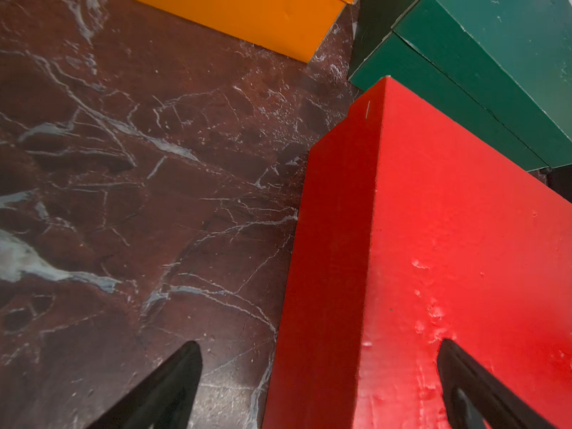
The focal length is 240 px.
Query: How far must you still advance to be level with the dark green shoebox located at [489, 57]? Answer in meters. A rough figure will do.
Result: 0.20 m
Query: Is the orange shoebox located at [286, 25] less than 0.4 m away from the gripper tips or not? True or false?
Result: True
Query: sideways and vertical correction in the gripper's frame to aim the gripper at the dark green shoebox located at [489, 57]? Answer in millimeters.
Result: 163 mm to the right and 109 mm up
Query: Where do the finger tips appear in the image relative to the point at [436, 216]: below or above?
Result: Below
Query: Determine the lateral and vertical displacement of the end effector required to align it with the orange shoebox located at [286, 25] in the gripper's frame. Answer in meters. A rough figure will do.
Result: 0.03 m to the left and 0.13 m up
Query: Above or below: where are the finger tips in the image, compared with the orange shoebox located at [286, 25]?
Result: Below
